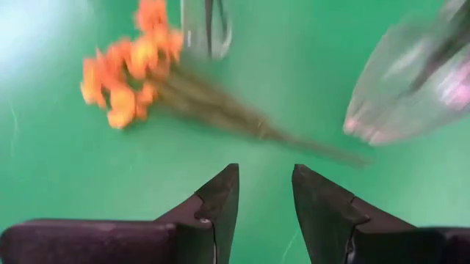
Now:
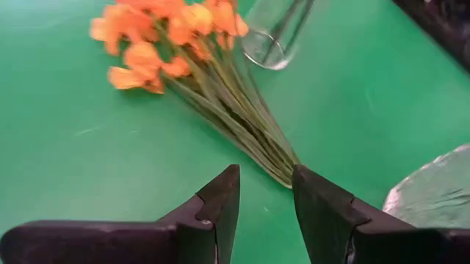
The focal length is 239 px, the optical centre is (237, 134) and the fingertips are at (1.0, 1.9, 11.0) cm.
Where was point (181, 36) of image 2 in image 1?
[140, 70]
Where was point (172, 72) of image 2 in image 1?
[146, 99]
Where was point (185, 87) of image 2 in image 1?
[162, 108]
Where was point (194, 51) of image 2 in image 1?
[155, 77]
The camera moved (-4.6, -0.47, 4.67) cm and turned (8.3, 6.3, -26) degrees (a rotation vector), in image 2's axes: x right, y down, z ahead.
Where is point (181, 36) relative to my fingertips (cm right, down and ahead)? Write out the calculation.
Same point in image 1: (140, 70)
Lens distortion: small
Corrected for the turn = (140, 70) rotated by (-8.3, -6.3, 26) degrees = (145, 61)
Parallax in x = 145 - 181 = -36 px
Pixels from centre = 145 - 237 = -92 px
Depth = (focal length * move right - pixels from centre * move ahead) / parallax = (239 * (-4.6) - (-92) * 4.67) / (-36) = (-1099.4 - (-429.64)) / (-36) = -669.76 / (-36) = 18.6 cm
Right of the camera = (x - centre x) * depth / focal length = (181 - 237) * 18.6 / 239 = -4.4 cm
Down from the camera = (y - centre y) * depth / focal length = (36 - 134) * 18.6 / 239 = -7.6 cm
From the fingertips = (right, down, depth) - fingertips = (-4.4, -7.6, 18.6) - (1.0, 1.9, 11.0) = (-5.4, -9.5, 7.6) cm
Would the fingertips close on that exact spot? no
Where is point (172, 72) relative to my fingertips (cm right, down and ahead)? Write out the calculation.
Same point in image 1: (146, 99)
Lens distortion: small
Corrected for the turn = (146, 99) rotated by (-8.3, -6.3, 26) degrees = (136, 89)
Parallax in x = 136 - 172 = -36 px
Pixels from centre = 136 - 237 = -101 px
Depth = (focal length * move right - pixels from centre * move ahead) / parallax = (239 * (-4.6) - (-101) * 4.67) / (-36) = (-1099.4 - (-471.67)) / (-36) = -627.73 / (-36) = 17.4 cm
Right of the camera = (x - centre x) * depth / focal length = (172 - 237) * 17.4 / 239 = -4.7 cm
Down from the camera = (y - centre y) * depth / focal length = (72 - 134) * 17.4 / 239 = -4.5 cm
From the fingertips = (right, down, depth) - fingertips = (-4.7, -4.5, 17.4) - (1.0, 1.9, 11.0) = (-5.7, -6.4, 6.4) cm
Would the fingertips close on that exact spot? no
